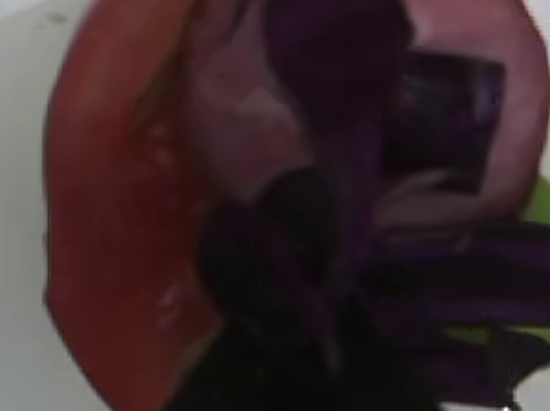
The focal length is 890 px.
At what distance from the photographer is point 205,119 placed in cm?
12.6

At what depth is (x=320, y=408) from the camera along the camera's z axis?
96mm

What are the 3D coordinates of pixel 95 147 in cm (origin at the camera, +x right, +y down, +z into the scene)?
(-2.7, -0.9, 13.7)

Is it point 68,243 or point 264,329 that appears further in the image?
point 68,243

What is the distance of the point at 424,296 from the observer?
122 mm

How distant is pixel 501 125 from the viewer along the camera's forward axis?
0.130 m

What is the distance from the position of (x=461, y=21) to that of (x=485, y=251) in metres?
0.033

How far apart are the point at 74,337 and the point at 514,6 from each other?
8.5 cm

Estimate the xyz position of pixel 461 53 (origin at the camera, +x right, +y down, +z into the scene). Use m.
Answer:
(0.027, -0.022, 0.126)

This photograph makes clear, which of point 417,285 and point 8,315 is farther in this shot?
point 8,315

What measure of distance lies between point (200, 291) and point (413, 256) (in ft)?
0.129

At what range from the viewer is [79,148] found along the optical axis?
13.8cm

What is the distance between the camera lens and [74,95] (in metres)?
0.136

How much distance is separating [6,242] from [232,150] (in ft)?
0.214

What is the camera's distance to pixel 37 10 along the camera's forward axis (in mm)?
154

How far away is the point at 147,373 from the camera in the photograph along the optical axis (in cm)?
14.8

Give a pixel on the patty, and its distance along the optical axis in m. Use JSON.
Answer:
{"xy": [519, 73], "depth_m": 0.129}

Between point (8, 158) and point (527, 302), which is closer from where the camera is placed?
point (527, 302)
